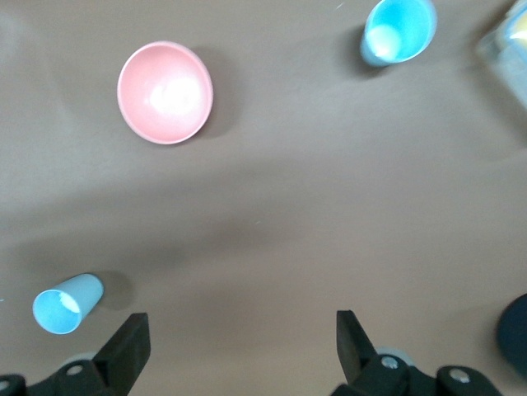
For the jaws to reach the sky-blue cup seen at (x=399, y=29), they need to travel 8 inches to the right, 10 inches up and 12 inches forward.
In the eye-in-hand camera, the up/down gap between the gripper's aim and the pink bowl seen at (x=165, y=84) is 8 inches up.
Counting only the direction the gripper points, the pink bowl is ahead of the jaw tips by 13 inches.
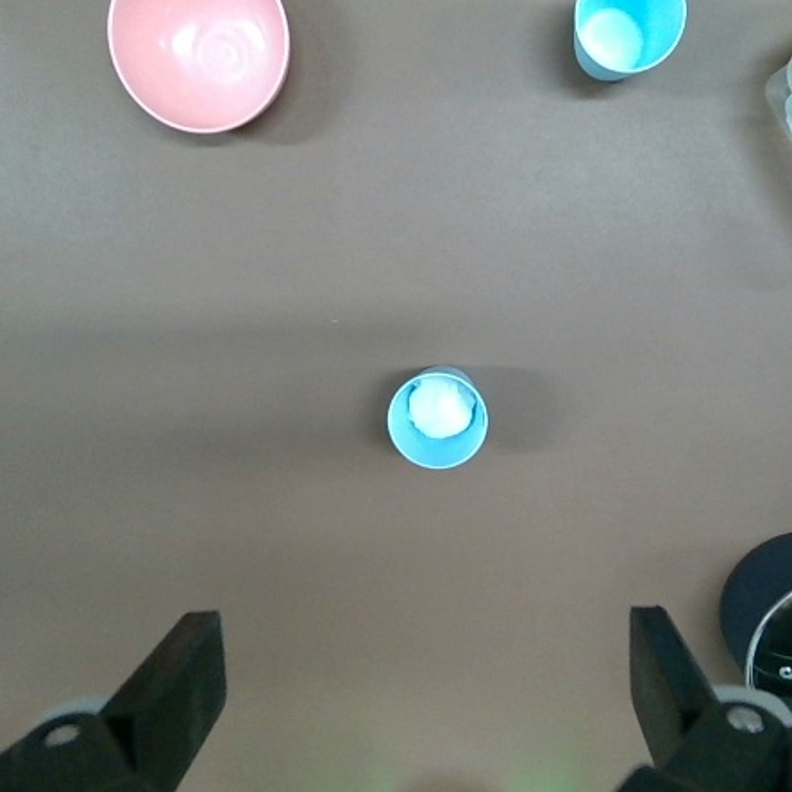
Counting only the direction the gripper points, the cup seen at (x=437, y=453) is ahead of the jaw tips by 16 inches.
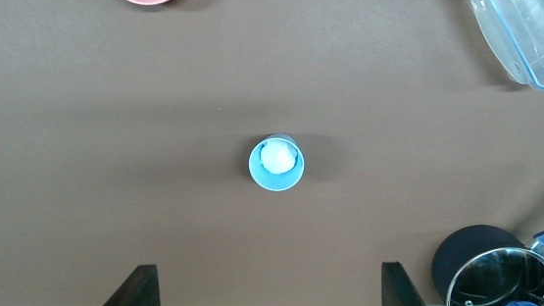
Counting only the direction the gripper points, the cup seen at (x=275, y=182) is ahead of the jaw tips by 16 inches.
